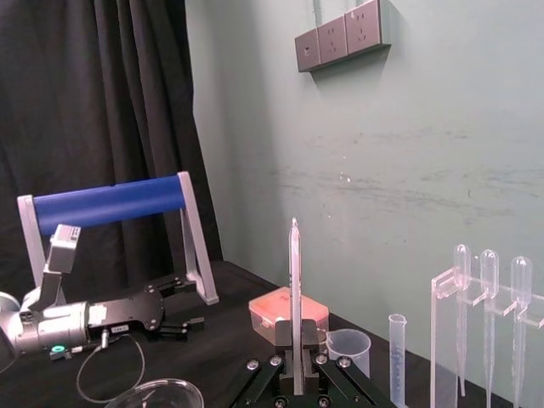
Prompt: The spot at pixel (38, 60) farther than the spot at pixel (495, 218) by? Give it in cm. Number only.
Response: 49.6

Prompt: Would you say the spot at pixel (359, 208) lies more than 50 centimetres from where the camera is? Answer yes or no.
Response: yes

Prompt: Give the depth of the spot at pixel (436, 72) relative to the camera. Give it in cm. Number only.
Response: 62.7

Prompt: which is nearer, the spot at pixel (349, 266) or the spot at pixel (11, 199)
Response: spot at pixel (349, 266)

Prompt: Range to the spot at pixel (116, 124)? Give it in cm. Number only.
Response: 107.2

